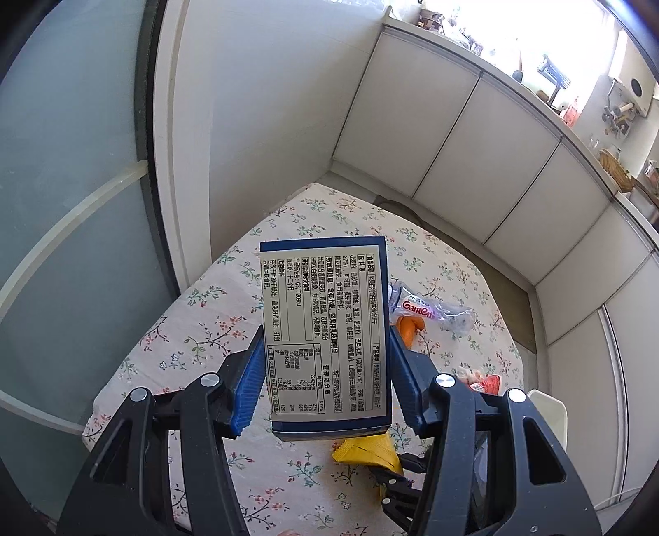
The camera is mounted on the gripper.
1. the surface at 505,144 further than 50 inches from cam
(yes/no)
no
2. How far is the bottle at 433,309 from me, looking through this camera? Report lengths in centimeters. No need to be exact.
35 centimeters
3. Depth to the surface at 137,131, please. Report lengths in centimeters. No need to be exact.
14 centimeters
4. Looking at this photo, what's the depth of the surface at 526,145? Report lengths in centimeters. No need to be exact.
66 centimeters
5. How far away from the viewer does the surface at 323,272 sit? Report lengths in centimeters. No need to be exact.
11 centimeters
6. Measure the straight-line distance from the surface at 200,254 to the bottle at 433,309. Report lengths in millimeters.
344 millimeters
